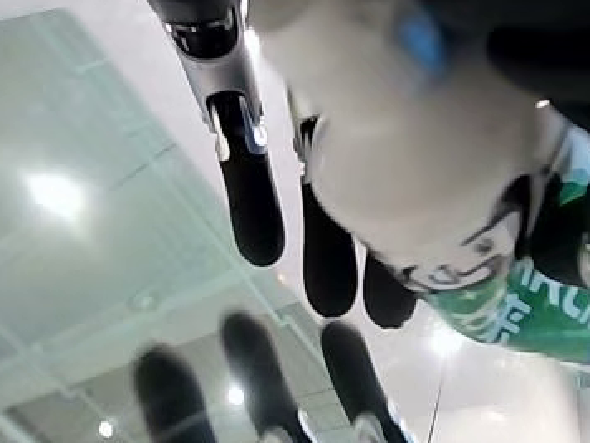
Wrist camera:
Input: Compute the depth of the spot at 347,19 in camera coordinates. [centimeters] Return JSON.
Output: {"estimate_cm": 7.3}
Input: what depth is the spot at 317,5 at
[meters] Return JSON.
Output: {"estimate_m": 0.074}
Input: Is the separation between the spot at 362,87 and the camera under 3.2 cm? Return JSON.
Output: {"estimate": false}
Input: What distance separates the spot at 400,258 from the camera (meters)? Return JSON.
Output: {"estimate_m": 0.102}
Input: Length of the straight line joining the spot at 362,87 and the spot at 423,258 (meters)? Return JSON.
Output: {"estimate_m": 0.040}
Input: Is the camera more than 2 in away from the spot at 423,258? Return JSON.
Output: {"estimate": true}
